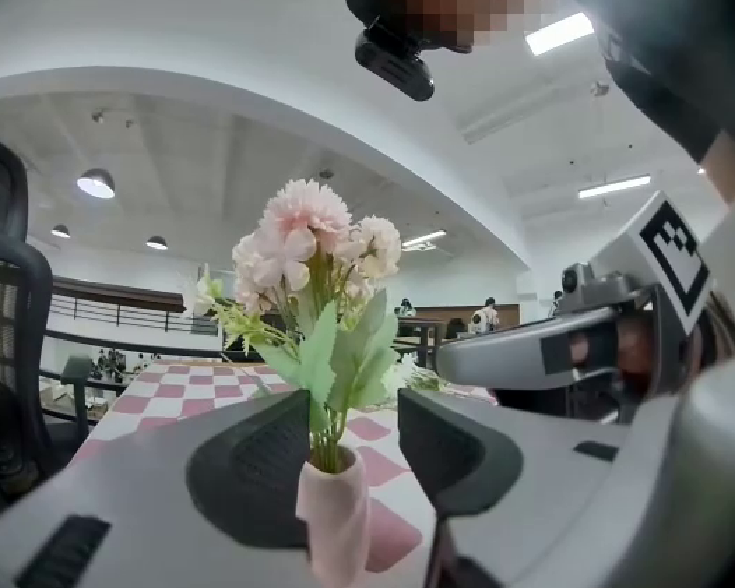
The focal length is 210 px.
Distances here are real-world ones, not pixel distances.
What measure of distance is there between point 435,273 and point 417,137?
4.564 meters

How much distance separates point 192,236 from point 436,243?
681.3 cm

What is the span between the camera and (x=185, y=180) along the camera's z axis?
125.31 inches

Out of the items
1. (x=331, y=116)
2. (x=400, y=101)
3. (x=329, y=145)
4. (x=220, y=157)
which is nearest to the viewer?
(x=331, y=116)

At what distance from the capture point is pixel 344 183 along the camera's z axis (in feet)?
12.407

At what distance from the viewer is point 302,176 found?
11.900 ft

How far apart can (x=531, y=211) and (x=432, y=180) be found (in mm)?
3521

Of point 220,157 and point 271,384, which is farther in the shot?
point 220,157

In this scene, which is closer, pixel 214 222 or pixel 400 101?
pixel 400 101

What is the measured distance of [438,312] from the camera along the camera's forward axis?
589.7cm

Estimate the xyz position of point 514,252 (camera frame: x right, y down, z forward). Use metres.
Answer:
(2.529, -0.697, 3.227)

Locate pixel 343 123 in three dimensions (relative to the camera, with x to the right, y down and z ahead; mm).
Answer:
(-143, -1169, 1192)

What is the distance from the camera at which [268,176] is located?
3564mm

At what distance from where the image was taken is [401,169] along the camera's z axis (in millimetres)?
1577

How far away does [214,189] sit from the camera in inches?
144.62

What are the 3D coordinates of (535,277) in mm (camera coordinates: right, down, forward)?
(3571, -333, 3883)

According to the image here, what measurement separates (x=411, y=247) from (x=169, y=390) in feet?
17.791

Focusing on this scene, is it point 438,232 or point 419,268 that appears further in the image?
point 419,268

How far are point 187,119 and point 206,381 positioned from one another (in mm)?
3875

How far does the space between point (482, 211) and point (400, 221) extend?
2623 millimetres

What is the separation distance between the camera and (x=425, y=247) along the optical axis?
5.218 m

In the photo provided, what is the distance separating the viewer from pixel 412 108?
1.789m

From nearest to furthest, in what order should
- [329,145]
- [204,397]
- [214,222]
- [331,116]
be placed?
1. [204,397]
2. [331,116]
3. [329,145]
4. [214,222]
